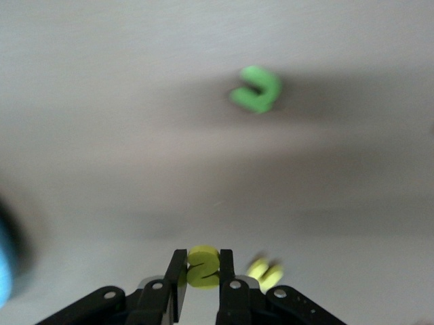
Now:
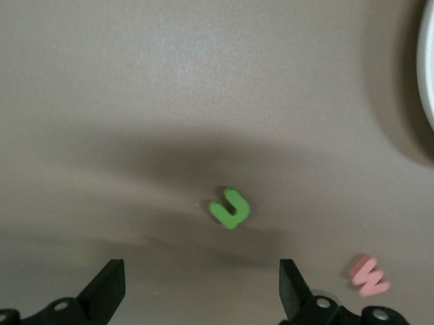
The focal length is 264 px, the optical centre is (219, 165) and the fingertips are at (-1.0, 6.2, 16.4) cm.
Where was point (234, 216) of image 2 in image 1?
[264, 95]
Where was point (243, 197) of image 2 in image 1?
[268, 70]
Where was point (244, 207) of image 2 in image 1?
[273, 81]
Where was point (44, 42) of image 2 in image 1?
out of view
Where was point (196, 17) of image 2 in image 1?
out of view
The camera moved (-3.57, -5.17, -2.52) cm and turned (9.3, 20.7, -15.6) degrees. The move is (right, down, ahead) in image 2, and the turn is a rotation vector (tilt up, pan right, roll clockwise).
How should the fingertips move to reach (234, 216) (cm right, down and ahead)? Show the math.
Same point in image 1: (264, 95)
Lens distortion: small
Without the rotation = (264, 95) rotated by (-9.3, -20.7, 15.6) degrees = (180, 141)
Shift in y = 141 − 216 = -75 px
Pixels from centre = 141 − 165 = -24 px
Depth = (focal length × move down − pixels from centre × move ahead) ÷ shift = (264 × (-5.17) − (-24) × (-2.52)) ÷ (-75) = (-1364.88 − 60.48) ÷ (-75) = -1425.36 ÷ (-75) = 19.0 cm
Right of the camera = (x − centre x) × depth ÷ focal length = (234 − 219) × 19.0 ÷ 264 = 1.1 cm
Down from the camera = (y − centre y) × depth ÷ focal length = (216 − 165) × 19.0 ÷ 264 = 3.7 cm
Offset = (right, down, depth) − fingertips = (1.1, 3.7, 19.0) − (-1.0, 6.2, 16.4) = (2.1, -2.5, 2.6) cm
Between the fingers? no
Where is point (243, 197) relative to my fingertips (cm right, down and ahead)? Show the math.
Same point in image 1: (268, 70)
Lens distortion: small
Without the rotation = (268, 70) rotated by (-9.3, -20.7, 15.6) degrees = (189, 120)
Shift in y = 120 − 197 = -77 px
Pixels from centre = 120 − 165 = -45 px
Depth = (focal length × move down − pixels from centre × move ahead) ÷ shift = (264 × (-5.17) − (-45) × (-2.52)) ÷ (-77) = (-1364.88 − 113.4) ÷ (-77) = -1478.28 ÷ (-77) = 19.2 cm
Right of the camera = (x − centre x) × depth ÷ focal length = (243 − 219) × 19.2 ÷ 264 = 1.7 cm
Down from the camera = (y − centre y) × depth ÷ focal length = (197 − 165) × 19.2 ÷ 264 = 2.3 cm
Offset = (right, down, depth) − fingertips = (1.7, 2.3, 19.2) − (-1.0, 6.2, 16.4) = (2.7, -3.9, 2.8) cm
Between the fingers? no
